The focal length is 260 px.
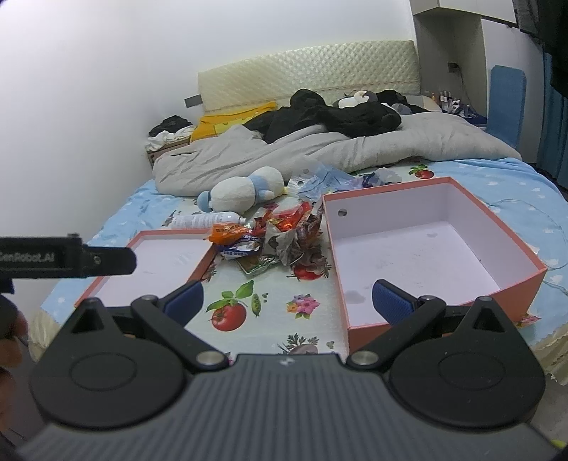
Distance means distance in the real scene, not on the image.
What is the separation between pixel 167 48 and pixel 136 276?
2.19 meters

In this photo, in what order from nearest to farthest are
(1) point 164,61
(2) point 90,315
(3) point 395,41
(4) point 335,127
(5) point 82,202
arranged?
(2) point 90,315, (4) point 335,127, (5) point 82,202, (3) point 395,41, (1) point 164,61

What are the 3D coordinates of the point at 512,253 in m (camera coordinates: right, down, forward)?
(0.362, 0.054, 0.307)

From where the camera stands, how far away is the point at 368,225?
0.57m

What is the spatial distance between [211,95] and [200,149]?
0.89 meters

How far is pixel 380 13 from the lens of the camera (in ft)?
5.05

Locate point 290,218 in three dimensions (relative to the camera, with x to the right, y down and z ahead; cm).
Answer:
(0.8, -0.5, 61.7)

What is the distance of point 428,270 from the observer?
44.7 centimetres

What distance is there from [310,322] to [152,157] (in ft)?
6.67

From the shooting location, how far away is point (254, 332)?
41.7cm

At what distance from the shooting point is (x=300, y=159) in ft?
2.63

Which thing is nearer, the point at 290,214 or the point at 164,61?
the point at 290,214

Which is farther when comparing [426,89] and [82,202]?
[426,89]

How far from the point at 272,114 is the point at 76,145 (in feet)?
4.08

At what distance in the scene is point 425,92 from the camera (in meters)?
1.78

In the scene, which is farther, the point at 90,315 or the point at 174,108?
the point at 174,108

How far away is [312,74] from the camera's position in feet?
6.01

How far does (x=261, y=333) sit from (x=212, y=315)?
111mm

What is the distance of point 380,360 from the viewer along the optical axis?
56 millimetres

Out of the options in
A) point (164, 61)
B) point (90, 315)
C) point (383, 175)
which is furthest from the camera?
point (164, 61)

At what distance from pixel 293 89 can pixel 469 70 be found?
1.46 meters

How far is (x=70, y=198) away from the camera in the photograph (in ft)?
3.84

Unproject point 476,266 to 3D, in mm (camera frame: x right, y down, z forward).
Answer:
(367, 90, 413)
